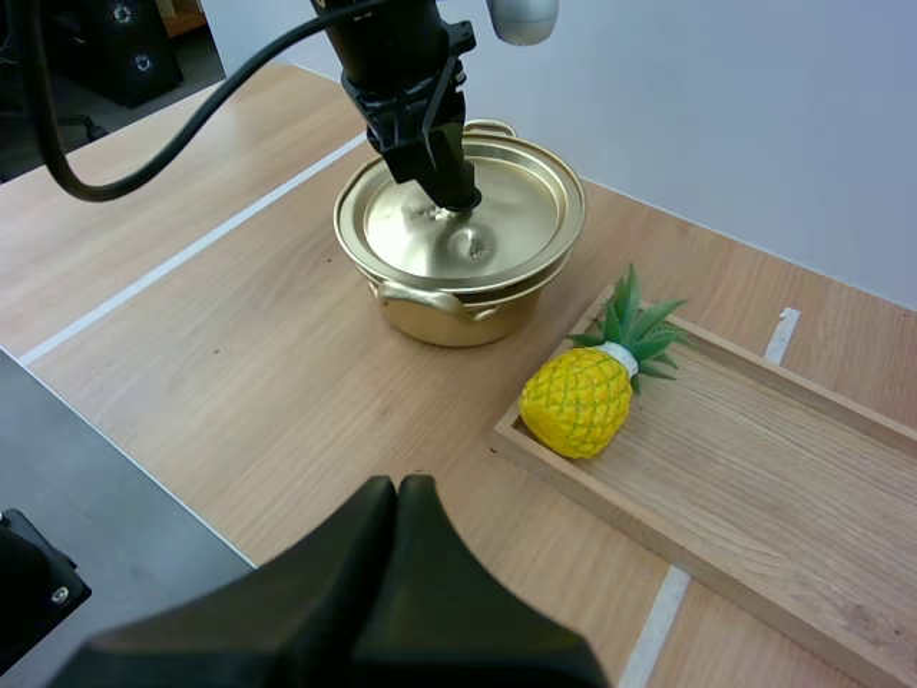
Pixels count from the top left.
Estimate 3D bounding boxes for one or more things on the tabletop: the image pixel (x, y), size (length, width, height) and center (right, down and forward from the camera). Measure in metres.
gold pot: [433, 317]; [0.119, 0.041, 0.084]; [0.006, -0.014, 0.375] m

